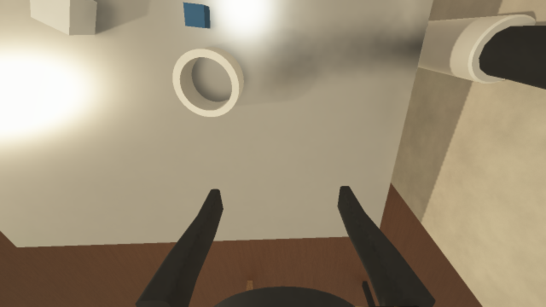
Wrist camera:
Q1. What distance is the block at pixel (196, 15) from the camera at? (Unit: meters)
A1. I'd say 0.287 meters.

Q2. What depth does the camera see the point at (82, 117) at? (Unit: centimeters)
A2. 39.3 centimeters from the camera.

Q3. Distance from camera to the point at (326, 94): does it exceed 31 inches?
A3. no

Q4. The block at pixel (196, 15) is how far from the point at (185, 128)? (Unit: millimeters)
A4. My estimate is 188 millimeters.

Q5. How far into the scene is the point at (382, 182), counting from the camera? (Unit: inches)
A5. I'd estimate 17.6 inches.

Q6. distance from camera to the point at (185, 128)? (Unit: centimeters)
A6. Estimated at 39.9 centimeters.

